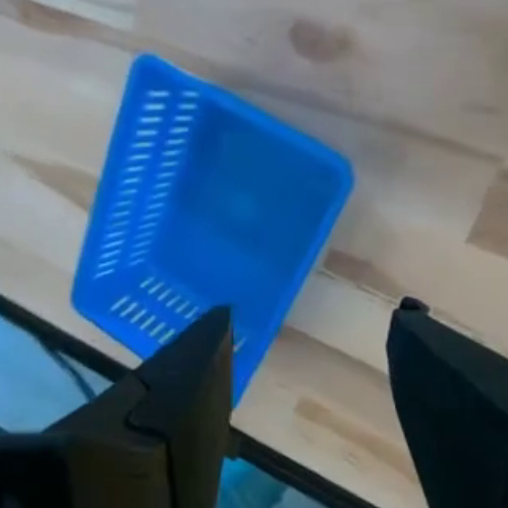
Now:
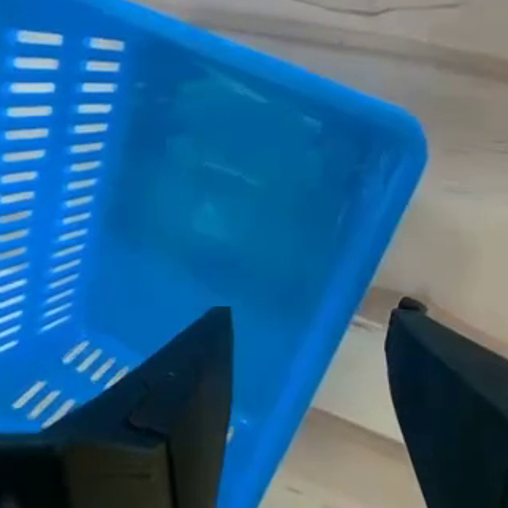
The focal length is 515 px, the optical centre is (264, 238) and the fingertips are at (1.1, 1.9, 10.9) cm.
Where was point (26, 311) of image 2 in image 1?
[121, 252]
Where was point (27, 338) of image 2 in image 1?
[120, 268]
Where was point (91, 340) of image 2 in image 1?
[158, 275]
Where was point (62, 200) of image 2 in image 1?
[151, 194]
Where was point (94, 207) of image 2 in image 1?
[167, 198]
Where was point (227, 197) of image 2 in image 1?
[242, 196]
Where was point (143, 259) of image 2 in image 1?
[195, 230]
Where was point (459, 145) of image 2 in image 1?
[389, 174]
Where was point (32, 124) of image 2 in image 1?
[143, 150]
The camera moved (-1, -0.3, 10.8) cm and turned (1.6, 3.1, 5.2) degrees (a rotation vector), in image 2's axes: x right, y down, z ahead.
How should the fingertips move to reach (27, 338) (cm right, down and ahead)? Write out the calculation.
In image 1: (120, 268)
Lens distortion: small
Without the rotation = (120, 268) rotated by (-1.6, -3.1, -5.2) degrees = (93, 298)
Shift in x = 93 - 27 = 66 px
Pixels from centre = 93 - 264 = -171 px
Depth = (focal length * move right - pixels from centre * move ahead) / shift = (515 * (-1) - (-171) * 10.8) / 66 = (-515 - (-1846.8)) / 66 = 1331.8 / 66 = 20.2 cm
Right of the camera = (x - centre x) * depth / focal length = (27 - 264) * 20.2 / 515 = -9.3 cm
Down from the camera = (y - centre y) * depth / focal length = (338 - 238) * 20.2 / 515 = 3.9 cm
Offset = (right, down, depth) - fingertips = (-9.3, 3.9, 20.2) - (1.1, 1.9, 10.9) = (-10.4, 2.0, 9.3) cm
Would closing now pinch that exact spot? no
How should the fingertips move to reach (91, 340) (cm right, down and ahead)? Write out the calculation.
In image 1: (158, 275)
Lens distortion: small
Without the rotation = (158, 275) rotated by (-1.6, -3.1, -5.2) degrees = (133, 301)
Shift in x = 133 - 91 = 42 px
Pixels from centre = 133 - 264 = -131 px
Depth = (focal length * move right - pixels from centre * move ahead) / shift = (515 * (-1) - (-131) * 10.8) / 42 = (-515 - (-1414.8)) / 42 = 899.8 / 42 = 21.4 cm
Right of the camera = (x - centre x) * depth / focal length = (91 - 264) * 21.4 / 515 = -7.2 cm
Down from the camera = (y - centre y) * depth / focal length = (340 - 238) * 21.4 / 515 = 4.2 cm
Offset = (right, down, depth) - fingertips = (-7.2, 4.2, 21.4) - (1.1, 1.9, 10.9) = (-8.3, 2.3, 10.5) cm
Would closing now pinch that exact spot? no
